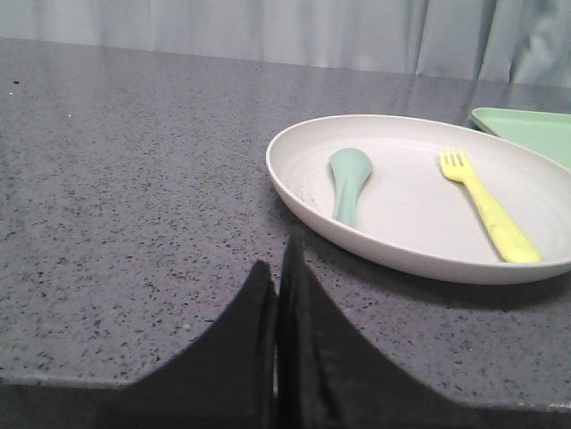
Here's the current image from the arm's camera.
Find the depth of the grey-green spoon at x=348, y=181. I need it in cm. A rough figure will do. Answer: The camera is separated from the grey-green spoon at x=348, y=181 by 32 cm.
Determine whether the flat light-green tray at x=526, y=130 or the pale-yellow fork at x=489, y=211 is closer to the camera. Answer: When the flat light-green tray at x=526, y=130 and the pale-yellow fork at x=489, y=211 are compared by distance to the camera, the closer is the pale-yellow fork.
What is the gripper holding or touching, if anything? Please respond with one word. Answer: Nothing
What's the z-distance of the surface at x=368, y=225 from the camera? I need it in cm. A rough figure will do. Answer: The surface at x=368, y=225 appears at a camera distance of 29 cm.
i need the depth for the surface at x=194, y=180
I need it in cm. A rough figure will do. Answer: Seen from the camera, the surface at x=194, y=180 lies at a depth of 33 cm.
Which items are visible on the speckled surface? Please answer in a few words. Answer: Pale plate, yellow fork, green spoon, green board-like object
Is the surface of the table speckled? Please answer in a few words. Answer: Yes, it is speckled.
